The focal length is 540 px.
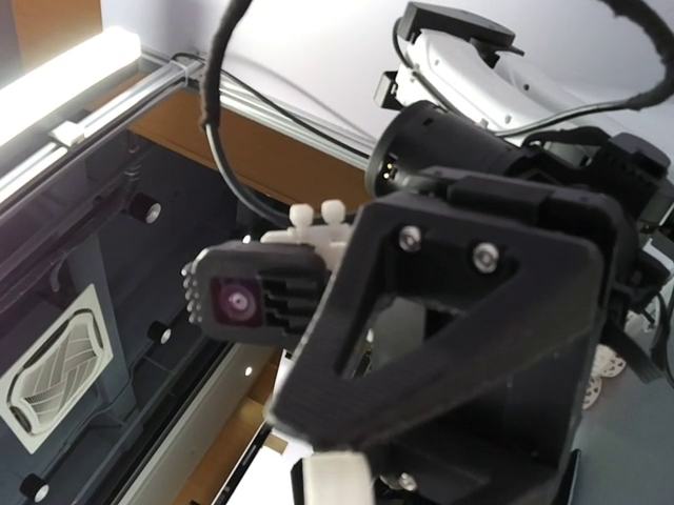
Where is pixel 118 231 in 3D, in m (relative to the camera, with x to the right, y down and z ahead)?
(-1.613, -0.157, 3.900)

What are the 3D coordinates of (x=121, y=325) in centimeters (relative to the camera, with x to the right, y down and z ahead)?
(-183.7, 63.8, 449.4)

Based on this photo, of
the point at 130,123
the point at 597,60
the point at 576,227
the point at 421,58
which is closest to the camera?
the point at 576,227

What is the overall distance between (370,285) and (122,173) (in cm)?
371.5

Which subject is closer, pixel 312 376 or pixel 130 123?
pixel 312 376

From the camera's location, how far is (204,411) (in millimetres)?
5235

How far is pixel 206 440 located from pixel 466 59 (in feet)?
18.559

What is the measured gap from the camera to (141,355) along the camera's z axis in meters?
4.986

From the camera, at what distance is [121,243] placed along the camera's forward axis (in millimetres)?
4009

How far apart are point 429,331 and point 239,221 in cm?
555.0

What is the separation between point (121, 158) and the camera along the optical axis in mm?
3513

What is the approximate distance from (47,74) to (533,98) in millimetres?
535

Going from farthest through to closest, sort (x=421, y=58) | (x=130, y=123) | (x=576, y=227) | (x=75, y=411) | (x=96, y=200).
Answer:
(x=75, y=411), (x=96, y=200), (x=130, y=123), (x=421, y=58), (x=576, y=227)

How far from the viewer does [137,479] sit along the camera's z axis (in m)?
4.646

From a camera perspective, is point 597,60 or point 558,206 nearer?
point 558,206

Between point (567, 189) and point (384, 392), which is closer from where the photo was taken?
point (384, 392)

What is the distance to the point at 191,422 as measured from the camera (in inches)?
199.74

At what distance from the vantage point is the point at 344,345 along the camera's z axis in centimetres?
11.0

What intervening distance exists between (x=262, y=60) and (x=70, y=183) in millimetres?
2958

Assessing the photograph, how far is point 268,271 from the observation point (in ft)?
0.616

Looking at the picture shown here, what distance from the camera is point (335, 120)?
728mm

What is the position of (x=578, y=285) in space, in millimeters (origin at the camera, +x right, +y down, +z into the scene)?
(53, 7, 110)

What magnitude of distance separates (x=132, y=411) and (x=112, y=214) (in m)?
2.296
